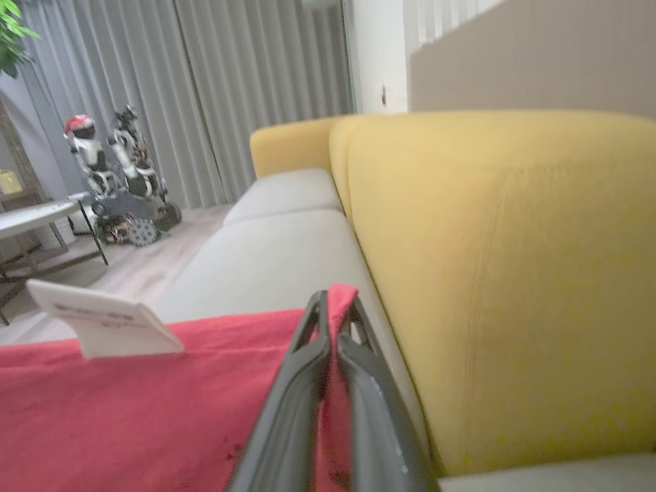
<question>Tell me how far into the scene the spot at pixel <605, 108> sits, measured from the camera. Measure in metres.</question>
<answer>Approx. 0.490 m</answer>
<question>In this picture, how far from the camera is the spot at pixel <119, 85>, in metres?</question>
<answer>Approx. 3.172 m</answer>
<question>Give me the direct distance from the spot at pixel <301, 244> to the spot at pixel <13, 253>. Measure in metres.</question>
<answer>Approx. 2.509 m</answer>
